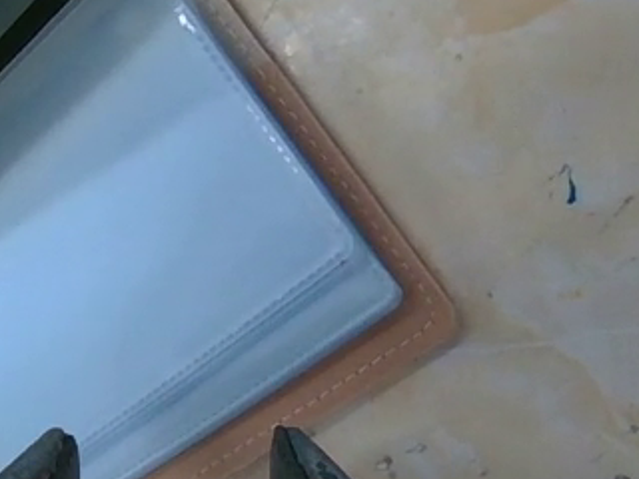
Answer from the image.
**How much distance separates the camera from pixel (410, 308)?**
15.7 cm

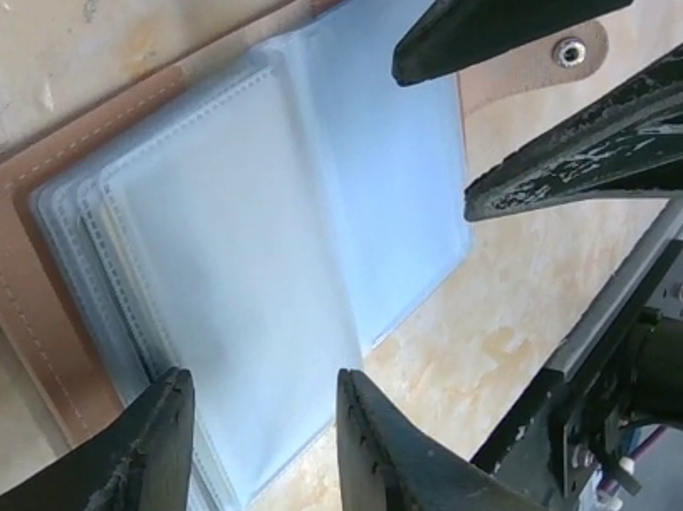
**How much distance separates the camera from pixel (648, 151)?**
15.4 cm

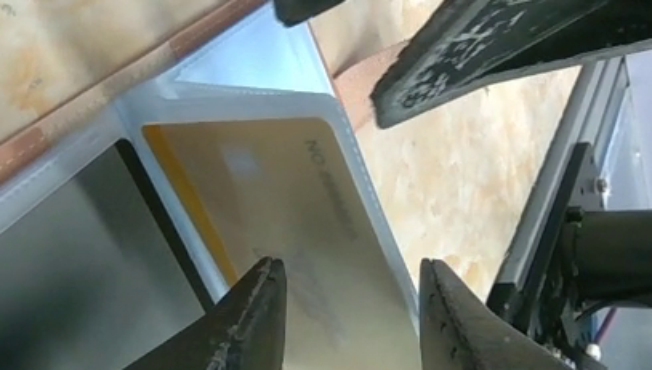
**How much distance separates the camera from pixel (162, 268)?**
16.7 cm

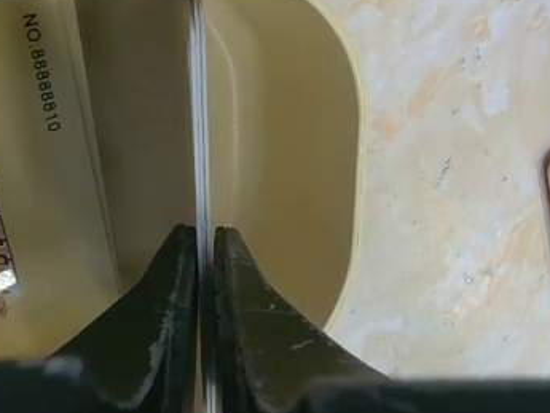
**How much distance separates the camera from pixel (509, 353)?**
30.6 cm

